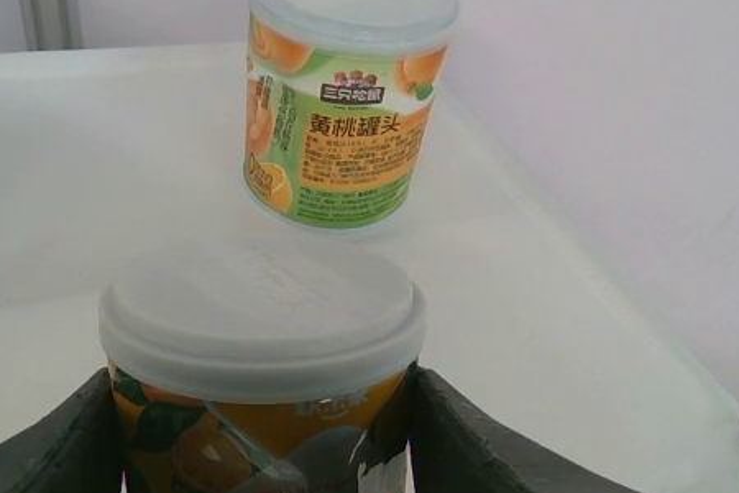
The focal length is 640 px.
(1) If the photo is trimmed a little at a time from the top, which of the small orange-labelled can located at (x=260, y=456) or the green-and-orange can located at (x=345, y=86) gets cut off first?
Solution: The green-and-orange can.
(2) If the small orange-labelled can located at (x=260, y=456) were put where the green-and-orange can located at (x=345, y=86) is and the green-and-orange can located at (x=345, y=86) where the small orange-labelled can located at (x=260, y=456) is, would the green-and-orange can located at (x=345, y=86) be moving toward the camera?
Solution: Yes.
